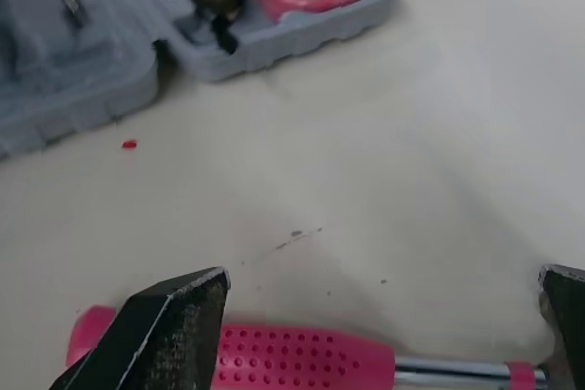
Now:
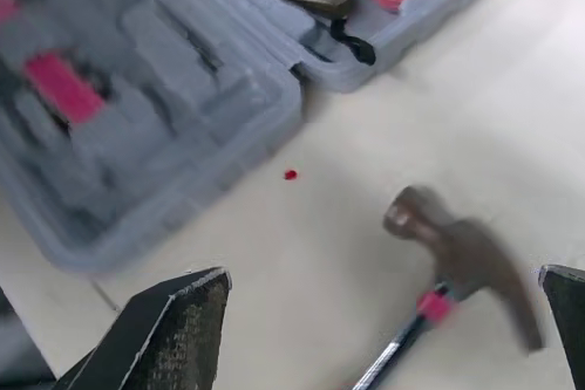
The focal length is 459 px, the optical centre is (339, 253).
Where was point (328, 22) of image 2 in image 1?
[212, 16]
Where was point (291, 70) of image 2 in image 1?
[154, 44]
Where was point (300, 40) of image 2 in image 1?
[175, 22]
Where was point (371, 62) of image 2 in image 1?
[230, 51]
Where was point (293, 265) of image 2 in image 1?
[99, 230]
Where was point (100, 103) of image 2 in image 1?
out of view
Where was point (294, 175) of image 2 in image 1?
[134, 146]
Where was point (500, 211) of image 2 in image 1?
[329, 221]
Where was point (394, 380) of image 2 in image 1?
hidden
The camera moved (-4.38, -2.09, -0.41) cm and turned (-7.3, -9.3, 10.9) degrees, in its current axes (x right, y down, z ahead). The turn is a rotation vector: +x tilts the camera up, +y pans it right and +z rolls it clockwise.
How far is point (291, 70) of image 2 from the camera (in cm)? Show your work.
In image 1: (154, 44)
Lens distortion: small
Without the rotation = (154, 44) rotated by (7.3, 9.3, -10.9) degrees = (186, 17)
Shift in x = 186 − 291 = -105 px
Pixels from centre = 186 − 339 = -153 px
Depth = (focal length × move right − pixels from centre × move ahead) / shift = (459 × (-4.38) − (-153) × (-0.41)) / (-105) = (-2010.42 − 62.73) / (-105) = -2073.15 / (-105) = 19.7 cm
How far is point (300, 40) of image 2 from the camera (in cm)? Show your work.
In image 1: (175, 22)
Lens distortion: small
Without the rotation = (175, 22) rotated by (7.3, 9.3, -10.9) degrees = (200, -12)
Shift in x = 200 − 300 = -100 px
Pixels from centre = 200 − 339 = -139 px
Depth = (focal length × move right − pixels from centre × move ahead) / shift = (459 × (-4.38) − (-139) × (-0.41)) / (-100) = (-2010.42 − 56.99) / (-100) = -2067.41 / (-100) = 20.7 cm
